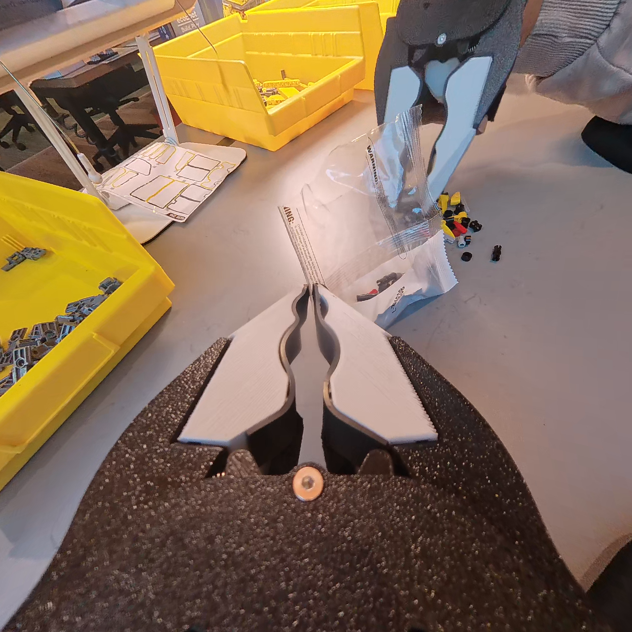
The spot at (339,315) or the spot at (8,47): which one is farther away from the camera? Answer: the spot at (8,47)
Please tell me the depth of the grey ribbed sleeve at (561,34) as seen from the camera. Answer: roughly 20.8 cm
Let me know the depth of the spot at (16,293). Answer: roughly 28.9 cm
